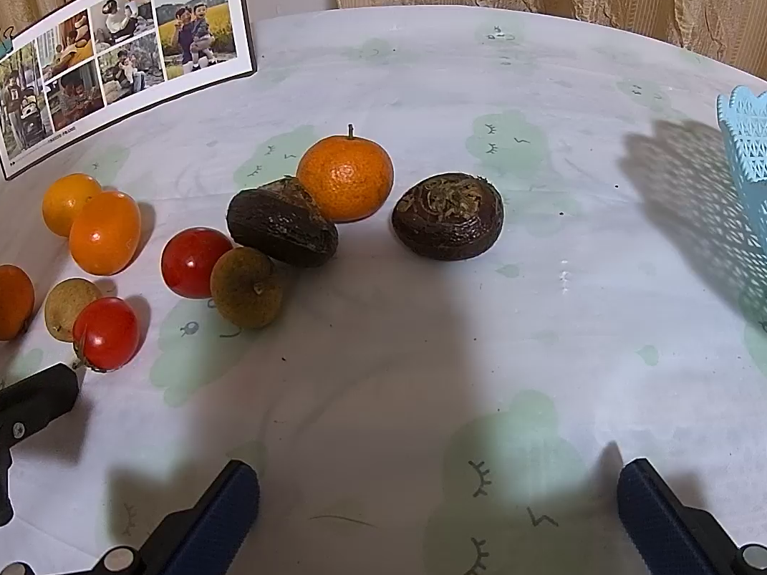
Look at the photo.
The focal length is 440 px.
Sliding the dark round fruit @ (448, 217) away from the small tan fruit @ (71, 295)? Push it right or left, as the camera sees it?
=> right
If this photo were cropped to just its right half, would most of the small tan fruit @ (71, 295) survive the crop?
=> no
